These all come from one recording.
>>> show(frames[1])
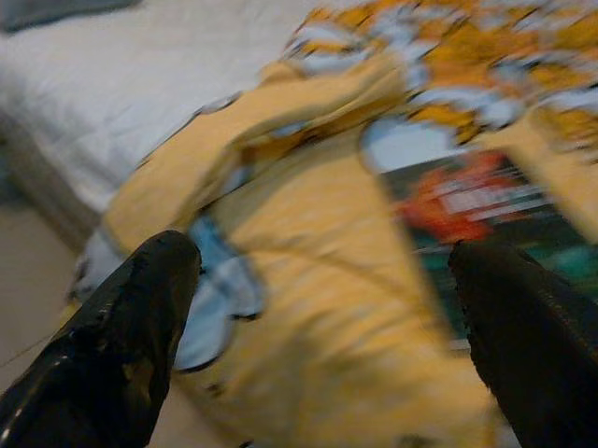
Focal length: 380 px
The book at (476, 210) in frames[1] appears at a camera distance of 323 mm.
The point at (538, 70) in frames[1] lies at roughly 567 mm from the camera.
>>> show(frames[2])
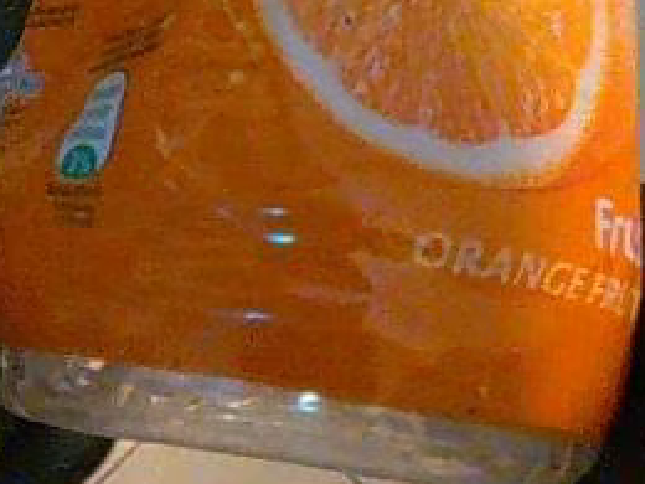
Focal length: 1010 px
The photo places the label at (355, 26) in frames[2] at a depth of 72 mm.
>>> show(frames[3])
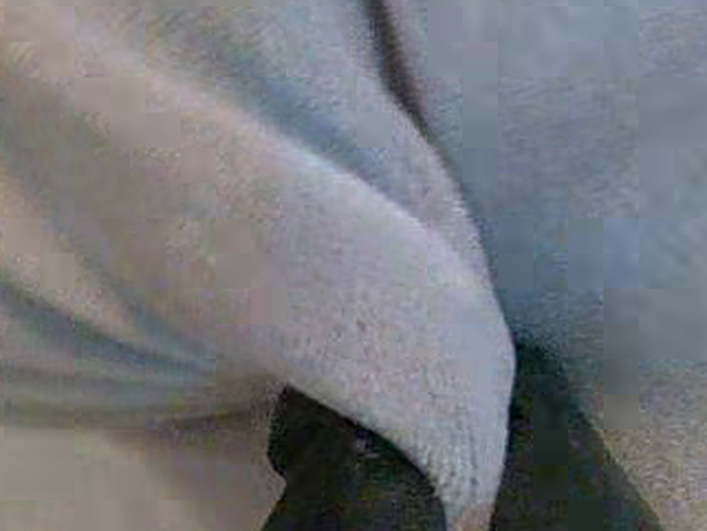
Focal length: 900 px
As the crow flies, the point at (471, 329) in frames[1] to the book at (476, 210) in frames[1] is 258 mm.
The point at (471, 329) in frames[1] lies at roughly 93 mm from the camera.
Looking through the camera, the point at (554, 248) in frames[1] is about 282 mm away.
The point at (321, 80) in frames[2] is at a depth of 71 mm.
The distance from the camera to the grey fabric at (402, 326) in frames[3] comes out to 69 mm.
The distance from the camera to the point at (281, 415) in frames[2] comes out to 70 mm.
